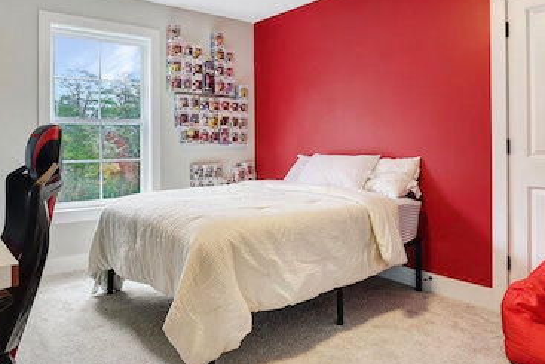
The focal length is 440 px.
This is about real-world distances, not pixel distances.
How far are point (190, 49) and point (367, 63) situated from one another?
1731 mm

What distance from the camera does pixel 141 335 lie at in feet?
8.40

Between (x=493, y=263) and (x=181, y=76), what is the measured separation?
304cm

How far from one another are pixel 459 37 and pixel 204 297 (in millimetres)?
2524

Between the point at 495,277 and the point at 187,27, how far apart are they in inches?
134

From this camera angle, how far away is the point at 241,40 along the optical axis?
477 cm

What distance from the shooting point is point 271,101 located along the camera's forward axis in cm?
476

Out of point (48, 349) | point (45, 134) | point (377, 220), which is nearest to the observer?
point (45, 134)

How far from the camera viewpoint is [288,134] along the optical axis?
4606 mm

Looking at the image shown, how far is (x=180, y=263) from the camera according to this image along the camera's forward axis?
2.20m

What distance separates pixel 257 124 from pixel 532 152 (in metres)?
2.78

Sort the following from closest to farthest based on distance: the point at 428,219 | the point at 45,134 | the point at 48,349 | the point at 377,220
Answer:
the point at 45,134 → the point at 48,349 → the point at 377,220 → the point at 428,219

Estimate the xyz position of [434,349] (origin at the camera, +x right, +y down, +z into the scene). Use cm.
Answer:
(85, 88, 252)

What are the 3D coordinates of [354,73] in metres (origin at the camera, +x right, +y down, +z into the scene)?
(0.72, -0.97, 3.90)

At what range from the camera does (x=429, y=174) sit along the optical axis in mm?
3450

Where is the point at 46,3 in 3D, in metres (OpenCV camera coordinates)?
(-1.88, -1.48, 3.39)

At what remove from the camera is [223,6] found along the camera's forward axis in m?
4.22

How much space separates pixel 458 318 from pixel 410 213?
0.75m

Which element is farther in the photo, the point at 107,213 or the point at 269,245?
the point at 107,213

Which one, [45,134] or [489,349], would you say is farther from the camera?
[489,349]

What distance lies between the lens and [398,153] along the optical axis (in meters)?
3.64

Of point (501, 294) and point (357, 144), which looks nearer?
point (501, 294)

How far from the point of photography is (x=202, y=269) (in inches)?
82.9
